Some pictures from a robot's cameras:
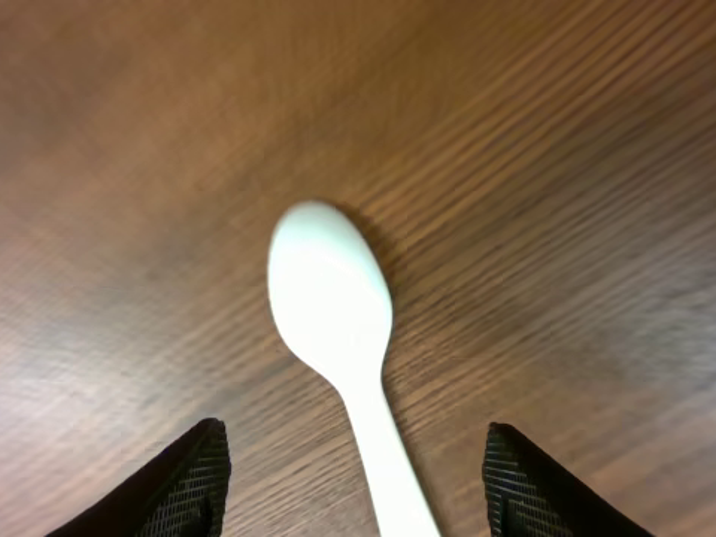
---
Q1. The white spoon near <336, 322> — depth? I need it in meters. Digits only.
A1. 0.141

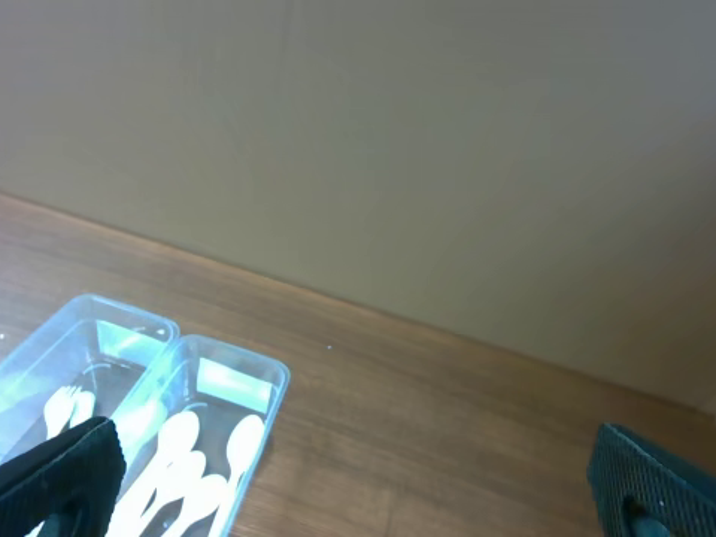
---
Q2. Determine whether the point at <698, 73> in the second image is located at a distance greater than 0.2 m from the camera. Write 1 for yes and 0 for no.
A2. 1

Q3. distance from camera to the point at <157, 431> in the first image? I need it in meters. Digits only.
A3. 0.158

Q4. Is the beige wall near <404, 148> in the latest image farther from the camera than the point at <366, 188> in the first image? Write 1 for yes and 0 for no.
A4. 1

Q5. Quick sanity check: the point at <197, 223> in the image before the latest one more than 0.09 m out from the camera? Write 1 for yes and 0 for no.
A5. 1

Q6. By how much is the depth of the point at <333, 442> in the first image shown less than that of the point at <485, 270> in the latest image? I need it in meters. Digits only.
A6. 0.531

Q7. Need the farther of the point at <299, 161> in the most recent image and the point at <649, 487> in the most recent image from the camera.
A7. point at <299, 161> in the most recent image

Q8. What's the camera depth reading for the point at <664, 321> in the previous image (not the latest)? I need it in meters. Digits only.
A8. 0.143

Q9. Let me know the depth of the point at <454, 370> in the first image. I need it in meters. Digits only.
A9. 0.149

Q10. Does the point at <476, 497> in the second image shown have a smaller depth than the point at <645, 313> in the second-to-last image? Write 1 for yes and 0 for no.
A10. 0

